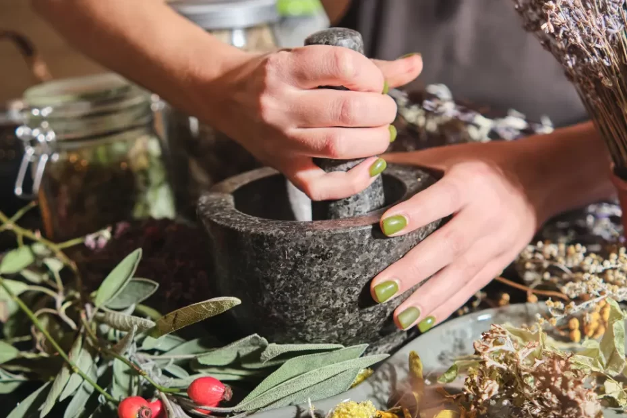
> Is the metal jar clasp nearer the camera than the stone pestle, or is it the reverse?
the stone pestle
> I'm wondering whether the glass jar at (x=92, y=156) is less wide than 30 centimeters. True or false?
true
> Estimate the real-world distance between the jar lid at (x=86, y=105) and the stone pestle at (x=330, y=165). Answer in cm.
28.0 centimeters
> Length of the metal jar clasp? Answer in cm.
6.6 centimeters
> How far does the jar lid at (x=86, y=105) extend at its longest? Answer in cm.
10.9 centimeters
